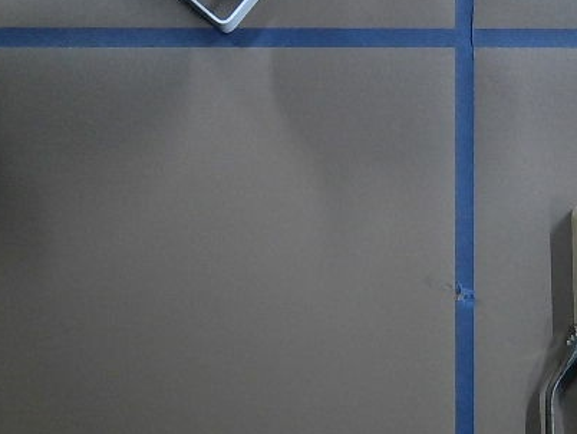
From where the picture was taken, the point at (23, 400) is about 33.7 centimetres away.
The camera is separated from the point at (404, 206) by 34.2 centimetres.
The straight-line distance between the point at (23, 400) and the point at (207, 263) is 11.4 centimetres.
The z-distance from the camera to the point at (85, 58) is 34.9 centimetres.
